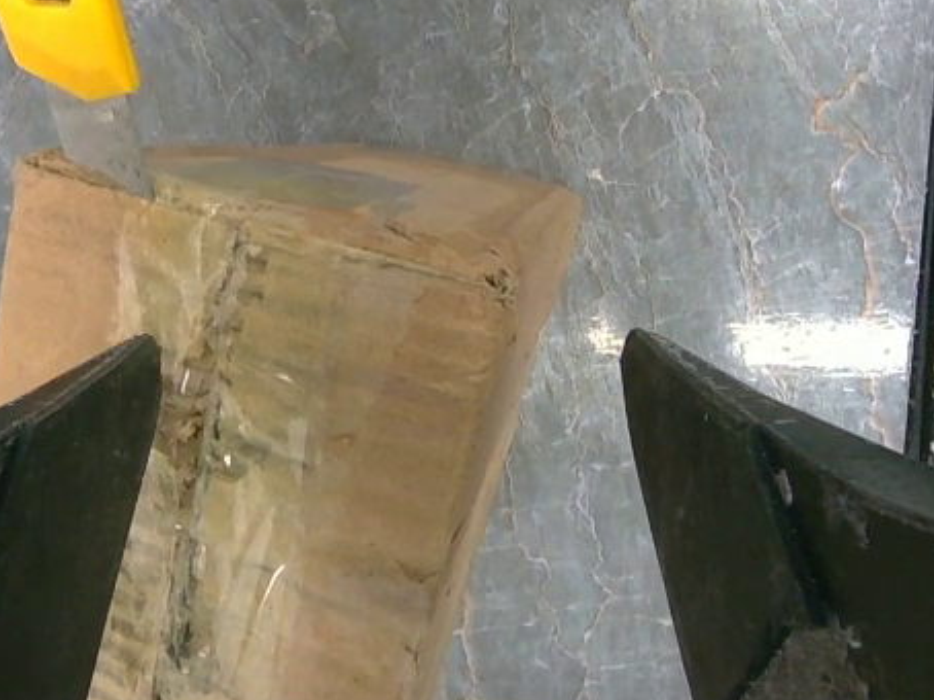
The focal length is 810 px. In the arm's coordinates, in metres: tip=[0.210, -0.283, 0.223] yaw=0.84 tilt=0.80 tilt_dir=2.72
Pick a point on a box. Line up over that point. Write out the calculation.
Box: at (342, 303)
Where the gripper would land: (389, 351)
Error right in the picture ≈ -0.006 m
Error up in the picture ≈ 0.011 m
Picture right, in the arm's axes = (cos(yaw), sin(yaw)) = (cos(0.84), sin(0.84)) = (0.667, 0.745)
Picture up, in the arm's axes = (-sin(yaw), cos(yaw)) = (-0.745, 0.667)
Move = error right × picture right + error up × picture up = -0.006 × (0.667, 0.745) + 0.011 × (-0.745, 0.667) = (-0.012, 0.003) m
Goal = tip + move = (0.210, -0.283) + (-0.012, 0.003) = (0.198, -0.280) m
Distance to move = √((-0.012)² + 0.003²) = 0.012 m
Lined up before the move (within 0.02 m)? 0.012 < 0.02, so yes
